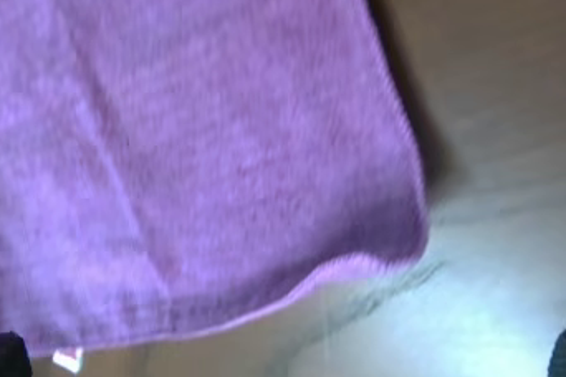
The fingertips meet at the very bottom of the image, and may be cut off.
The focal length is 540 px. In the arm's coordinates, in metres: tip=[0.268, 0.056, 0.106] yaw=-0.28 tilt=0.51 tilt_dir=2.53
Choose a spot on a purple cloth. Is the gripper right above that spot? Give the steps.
Purple cloth: at (128, 22)
Spot straight below the gripper: (437, 196)
Offset right in the picture ≈ -0.141 m
Offset up in the picture ≈ 0.063 m
Picture right, in the arm's axes = (cos(yaw), sin(yaw)) = (cos(-0.28), sin(-0.28)) = (0.961, -0.276)
Picture up, in the arm's axes = (-sin(yaw), cos(yaw)) = (0.276, 0.961)
Move = offset right × picture right + offset up × picture up = -0.141 × (0.961, -0.276) + 0.063 × (0.276, 0.961) = (-0.118, 0.099) m
New position = tip + move = (0.268, 0.056) + (-0.118, 0.099) = (0.150, 0.155) m
Length of the move = √((-0.118)² + 0.099²) = 0.154 m
Lined up (within 0.02 m)? 0.154 ≥ 0.02, so no
